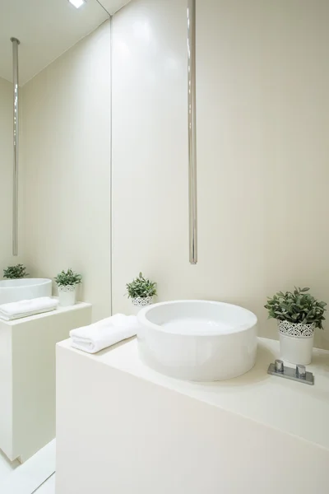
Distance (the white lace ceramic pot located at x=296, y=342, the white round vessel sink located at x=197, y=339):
36.2 centimetres
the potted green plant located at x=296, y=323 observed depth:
98.3 centimetres
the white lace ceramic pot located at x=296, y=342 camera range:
98.3 centimetres
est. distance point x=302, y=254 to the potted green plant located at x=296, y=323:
28.5 centimetres
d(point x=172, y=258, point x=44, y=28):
129.7 centimetres
